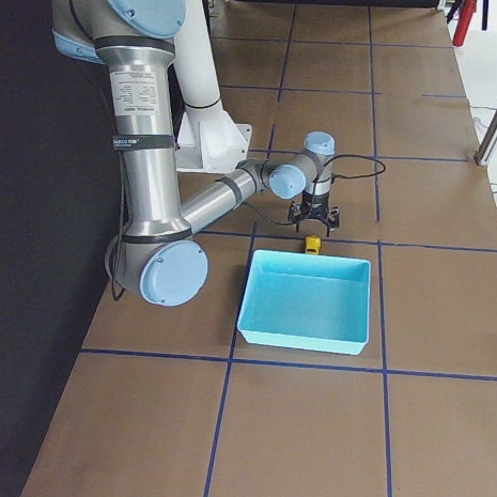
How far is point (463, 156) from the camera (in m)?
1.463
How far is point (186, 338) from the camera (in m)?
1.059
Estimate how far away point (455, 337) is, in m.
1.061
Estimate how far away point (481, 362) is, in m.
1.020
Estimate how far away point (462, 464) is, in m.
0.887
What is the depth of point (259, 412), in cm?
95.3
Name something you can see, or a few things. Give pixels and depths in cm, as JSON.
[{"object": "red cylinder bottle", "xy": [466, 16], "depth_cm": 201.8}]
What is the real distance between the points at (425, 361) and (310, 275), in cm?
39.3
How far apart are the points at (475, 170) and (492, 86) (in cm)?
76.3
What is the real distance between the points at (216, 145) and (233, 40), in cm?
85.3
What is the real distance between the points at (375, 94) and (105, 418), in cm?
152.7
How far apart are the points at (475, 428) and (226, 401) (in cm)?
59.6
